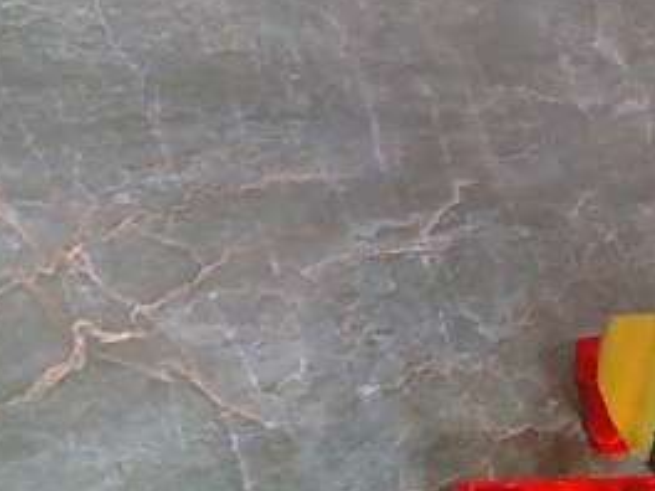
**Question:** closest to cam between point (641, 214) and point (197, 274)?
[A] point (641, 214)
[B] point (197, 274)
**Answer:** B

**Question:** Need depth of point (514, 135) from the camera.
[A] 18 centimeters
[B] 27 centimeters
**Answer:** B

**Question:** From where this photo was taken, how far away is point (199, 410)?
[A] 21 centimeters
[B] 10 centimeters
[C] 5 centimeters
[D] 2 centimeters
**Answer:** A

**Question:** depth of point (400, 169)
[A] 25 centimeters
[B] 12 centimeters
[C] 49 centimeters
[D] 6 centimeters
**Answer:** A

**Question:** Guess how far point (120, 343) is from the lens.
[A] 29 centimeters
[B] 20 centimeters
**Answer:** B

**Question:** Point (321, 194) — depth?
[A] 57 centimeters
[B] 89 centimeters
[C] 23 centimeters
[D] 36 centimeters
**Answer:** C

